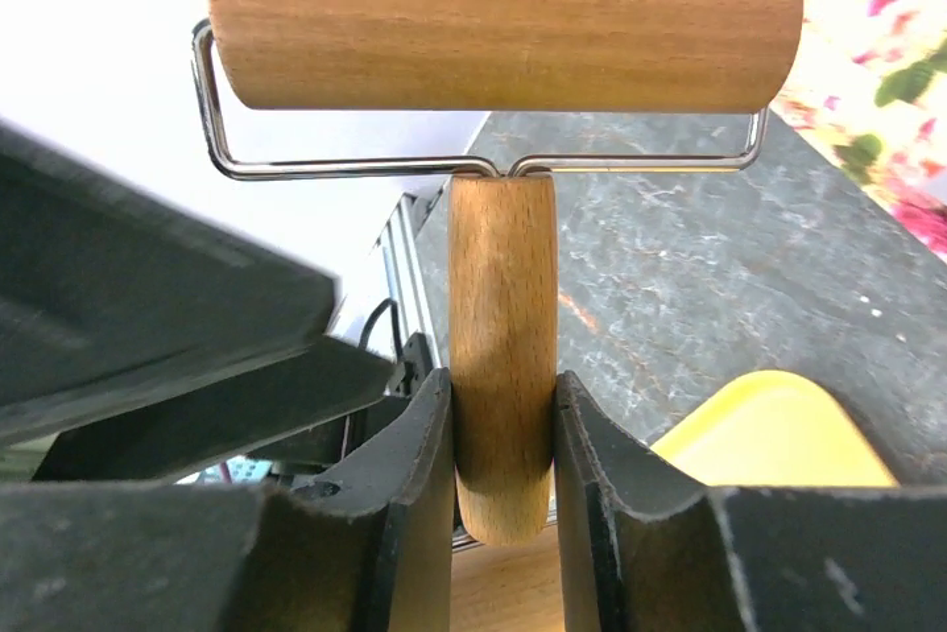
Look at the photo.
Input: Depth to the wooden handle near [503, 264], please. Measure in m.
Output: 0.116 metres
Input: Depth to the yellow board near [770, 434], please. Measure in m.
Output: 0.245 metres
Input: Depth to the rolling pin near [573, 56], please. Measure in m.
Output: 0.099 metres
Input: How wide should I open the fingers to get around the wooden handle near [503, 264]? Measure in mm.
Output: 23 millimetres
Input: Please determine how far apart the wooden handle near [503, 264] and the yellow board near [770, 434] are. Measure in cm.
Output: 18.2 centimetres
